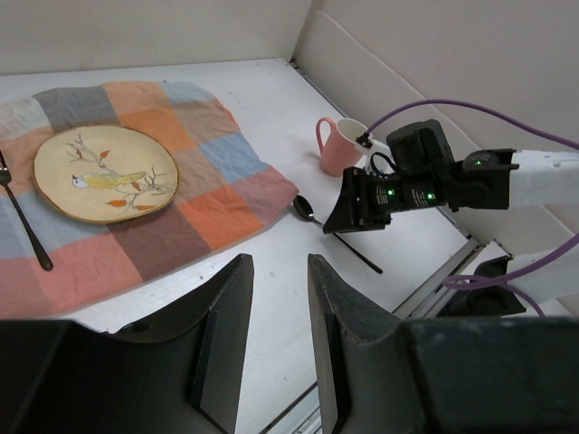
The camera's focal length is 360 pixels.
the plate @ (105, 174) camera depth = 53.4 centimetres
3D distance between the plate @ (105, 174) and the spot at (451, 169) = 49.9 centimetres
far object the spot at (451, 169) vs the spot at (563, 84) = the spot at (563, 84)
